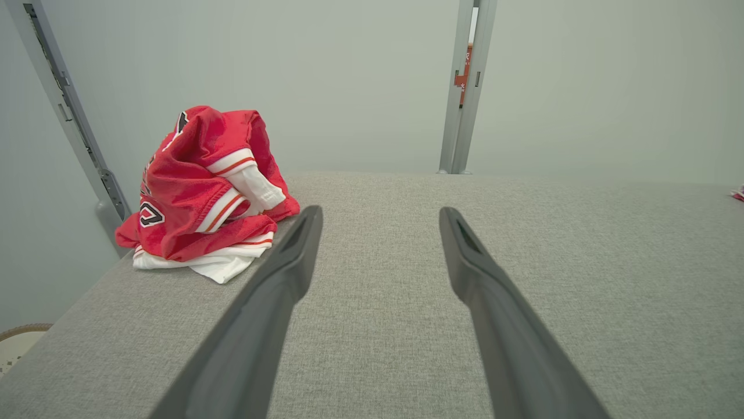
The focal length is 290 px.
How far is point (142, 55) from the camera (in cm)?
66.1
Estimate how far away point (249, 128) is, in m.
0.303
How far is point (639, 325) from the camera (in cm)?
22.0
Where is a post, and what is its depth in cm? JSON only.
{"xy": [472, 89], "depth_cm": 70.2}
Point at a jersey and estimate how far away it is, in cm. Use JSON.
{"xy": [197, 186], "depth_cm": 25.4}
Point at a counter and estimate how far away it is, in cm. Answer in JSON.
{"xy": [378, 350], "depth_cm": 21.0}
